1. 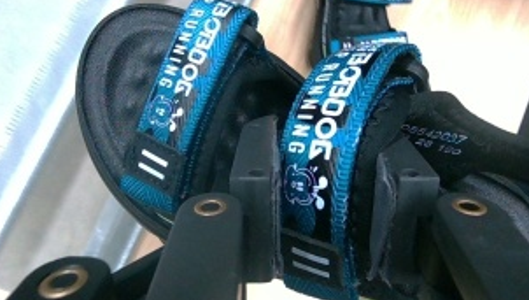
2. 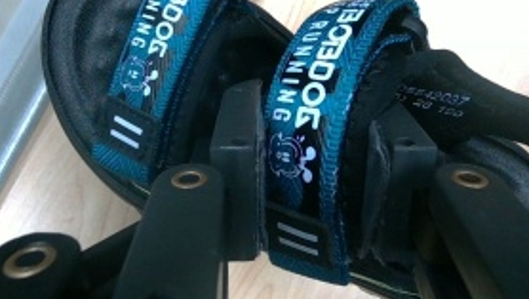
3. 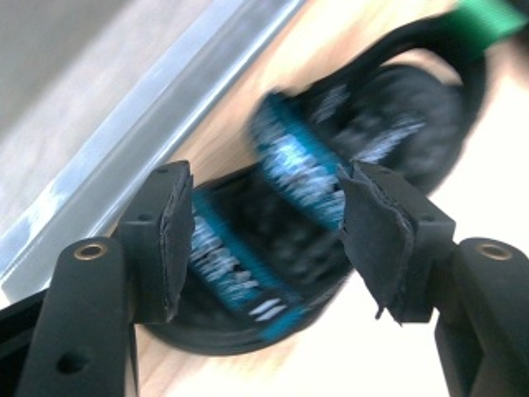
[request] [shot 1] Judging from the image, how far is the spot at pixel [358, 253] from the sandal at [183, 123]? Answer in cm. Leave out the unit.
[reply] 6.2
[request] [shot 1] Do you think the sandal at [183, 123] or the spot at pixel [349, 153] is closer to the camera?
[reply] spot at pixel [349, 153]
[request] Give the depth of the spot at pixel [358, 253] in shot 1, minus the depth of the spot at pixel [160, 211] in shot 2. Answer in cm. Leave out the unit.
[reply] 2.3
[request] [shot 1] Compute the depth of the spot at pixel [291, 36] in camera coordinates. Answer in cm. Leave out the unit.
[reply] 39.0
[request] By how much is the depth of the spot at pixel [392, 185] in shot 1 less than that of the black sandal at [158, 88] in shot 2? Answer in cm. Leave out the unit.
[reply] 3.1
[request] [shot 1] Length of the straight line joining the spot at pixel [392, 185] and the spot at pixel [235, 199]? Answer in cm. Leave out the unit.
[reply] 3.5
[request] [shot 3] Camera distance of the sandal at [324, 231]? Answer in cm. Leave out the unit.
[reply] 16.2
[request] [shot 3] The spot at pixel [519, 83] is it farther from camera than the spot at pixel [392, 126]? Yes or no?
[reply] yes
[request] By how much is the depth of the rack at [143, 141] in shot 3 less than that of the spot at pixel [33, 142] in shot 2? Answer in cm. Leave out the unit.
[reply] 4.7
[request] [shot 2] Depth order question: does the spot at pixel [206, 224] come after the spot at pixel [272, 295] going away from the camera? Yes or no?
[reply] no
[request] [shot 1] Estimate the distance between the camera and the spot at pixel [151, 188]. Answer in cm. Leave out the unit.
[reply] 12.5
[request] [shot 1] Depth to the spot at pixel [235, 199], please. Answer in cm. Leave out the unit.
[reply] 8.2
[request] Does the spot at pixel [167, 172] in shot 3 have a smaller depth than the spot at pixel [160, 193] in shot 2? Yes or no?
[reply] no
